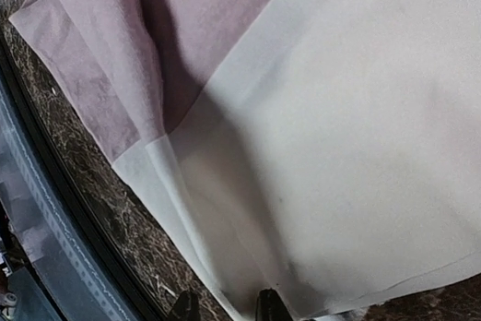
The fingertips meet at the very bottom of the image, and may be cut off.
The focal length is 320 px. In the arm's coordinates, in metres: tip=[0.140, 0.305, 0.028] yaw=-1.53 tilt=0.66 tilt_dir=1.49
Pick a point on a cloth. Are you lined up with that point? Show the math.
Cloth: at (313, 99)
Spot straight below the gripper: (234, 311)
Gap right in the image ~ 0.016 m
Gap up in the image ~ 0.069 m
Image right, in the arm's axes = (cos(yaw), sin(yaw)) = (cos(-1.53), sin(-1.53)) = (0.041, -0.999)
Image up, in the arm's axes = (-sin(yaw), cos(yaw)) = (0.999, 0.041)
Move = gap right * image right + gap up * image up = 0.016 * (0.041, -0.999) + 0.069 * (0.999, 0.041) = (0.070, -0.013) m
Target = tip + move = (0.140, 0.305) + (0.070, -0.013) = (0.210, 0.292) m
Length of the move = sqrt(0.070**2 + (-0.013)**2) = 0.071 m
Lined up (within 0.02 m)? 0.071 >= 0.02, so no
